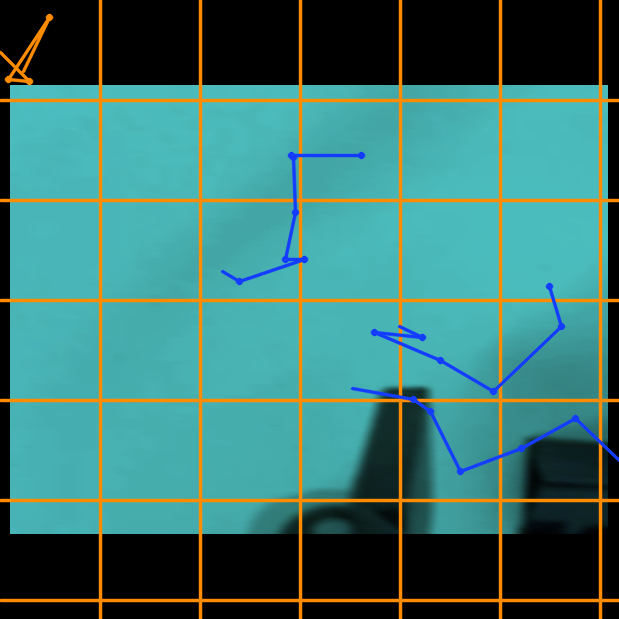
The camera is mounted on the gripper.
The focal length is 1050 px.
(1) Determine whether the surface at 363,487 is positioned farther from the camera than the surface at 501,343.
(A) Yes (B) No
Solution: (B)
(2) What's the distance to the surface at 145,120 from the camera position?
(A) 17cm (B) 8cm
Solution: (A)
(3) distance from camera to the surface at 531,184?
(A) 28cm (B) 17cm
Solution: (B)
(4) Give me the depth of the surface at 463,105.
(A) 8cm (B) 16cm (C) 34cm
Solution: (B)
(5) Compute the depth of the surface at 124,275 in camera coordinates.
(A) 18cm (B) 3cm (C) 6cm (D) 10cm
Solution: (A)
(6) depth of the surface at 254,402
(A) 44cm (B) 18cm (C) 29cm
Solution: (B)
